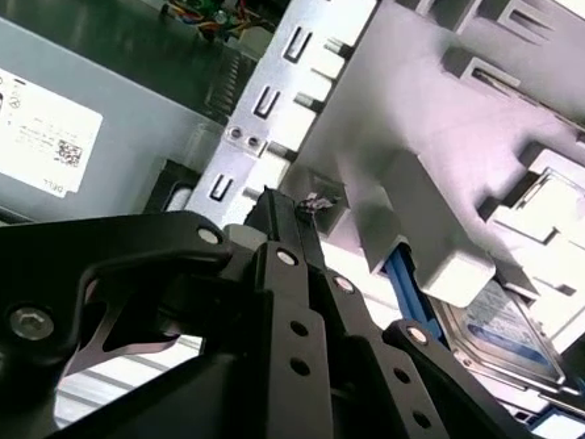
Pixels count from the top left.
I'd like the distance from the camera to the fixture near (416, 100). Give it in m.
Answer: ~0.362 m
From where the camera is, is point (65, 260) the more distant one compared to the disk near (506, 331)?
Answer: nope
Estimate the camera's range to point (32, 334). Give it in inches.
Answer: ~2.7 in
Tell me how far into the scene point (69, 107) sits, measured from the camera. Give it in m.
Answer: ~0.198 m
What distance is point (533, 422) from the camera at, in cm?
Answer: ~29.9 cm
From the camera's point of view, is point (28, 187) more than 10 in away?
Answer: nope
